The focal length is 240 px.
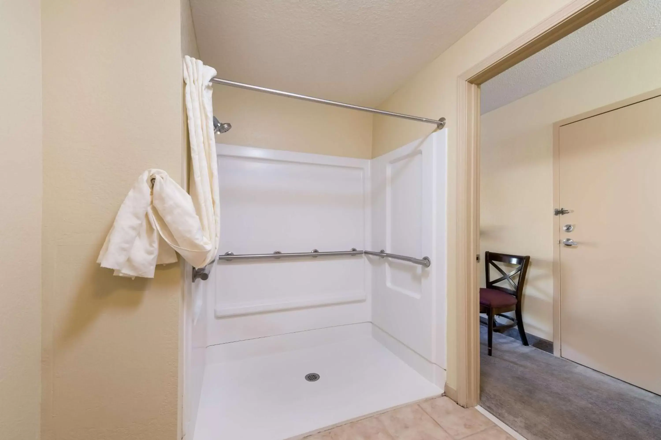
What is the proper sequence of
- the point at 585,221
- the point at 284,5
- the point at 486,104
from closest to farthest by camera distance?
1. the point at 284,5
2. the point at 585,221
3. the point at 486,104

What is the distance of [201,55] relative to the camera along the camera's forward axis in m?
1.62

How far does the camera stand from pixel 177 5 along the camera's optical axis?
3.13 ft

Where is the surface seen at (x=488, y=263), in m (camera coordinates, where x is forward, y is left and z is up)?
(2.55, -1.67, -0.47)

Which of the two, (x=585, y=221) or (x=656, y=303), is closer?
(x=656, y=303)

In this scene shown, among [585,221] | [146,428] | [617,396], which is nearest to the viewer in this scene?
[146,428]

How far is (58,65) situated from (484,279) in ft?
11.5

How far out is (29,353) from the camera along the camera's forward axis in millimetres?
810

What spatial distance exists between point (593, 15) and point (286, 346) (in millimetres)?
2642

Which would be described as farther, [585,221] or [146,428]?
[585,221]

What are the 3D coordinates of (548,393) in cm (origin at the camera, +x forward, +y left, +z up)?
(158, -143, -114)

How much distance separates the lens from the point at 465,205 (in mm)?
1415

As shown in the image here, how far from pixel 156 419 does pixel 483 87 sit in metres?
3.14

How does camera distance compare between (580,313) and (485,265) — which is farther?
(485,265)

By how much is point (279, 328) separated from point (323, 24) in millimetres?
2191

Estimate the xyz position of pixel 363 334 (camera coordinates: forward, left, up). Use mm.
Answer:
(2330, -322, -1110)

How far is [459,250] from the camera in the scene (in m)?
1.44

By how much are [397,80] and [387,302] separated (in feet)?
6.05

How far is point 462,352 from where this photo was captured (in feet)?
4.65

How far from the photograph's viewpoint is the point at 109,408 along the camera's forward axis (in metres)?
0.91

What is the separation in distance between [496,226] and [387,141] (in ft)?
5.10

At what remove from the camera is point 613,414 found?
140 cm

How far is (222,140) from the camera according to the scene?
1.92 meters
